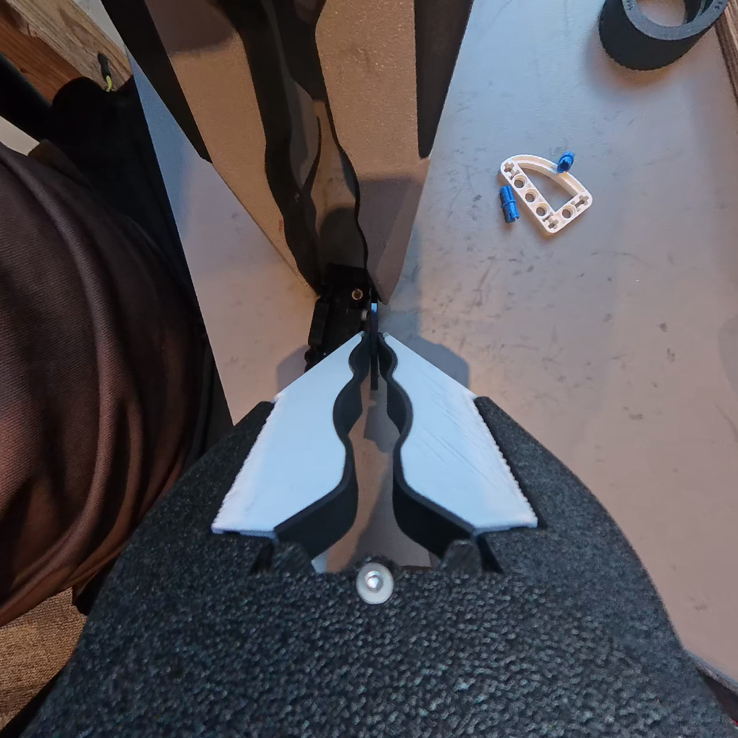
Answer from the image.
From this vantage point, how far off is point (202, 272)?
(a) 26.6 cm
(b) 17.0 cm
b
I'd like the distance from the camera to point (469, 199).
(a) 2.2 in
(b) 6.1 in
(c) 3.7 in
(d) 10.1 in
b
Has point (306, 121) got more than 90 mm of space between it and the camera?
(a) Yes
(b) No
a
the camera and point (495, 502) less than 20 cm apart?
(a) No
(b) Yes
b
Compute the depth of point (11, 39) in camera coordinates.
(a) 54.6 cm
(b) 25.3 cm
a
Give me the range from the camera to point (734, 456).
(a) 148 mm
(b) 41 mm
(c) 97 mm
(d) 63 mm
a
